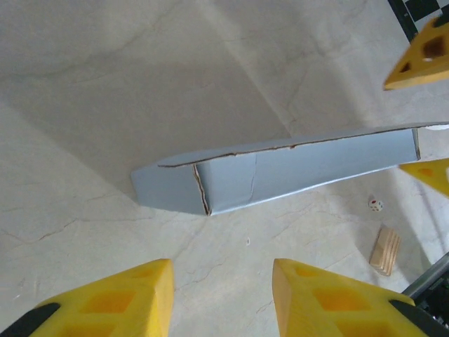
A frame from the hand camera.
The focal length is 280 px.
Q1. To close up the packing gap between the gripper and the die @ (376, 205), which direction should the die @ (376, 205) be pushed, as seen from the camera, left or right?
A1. left

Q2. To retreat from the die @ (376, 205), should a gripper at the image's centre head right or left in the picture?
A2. left

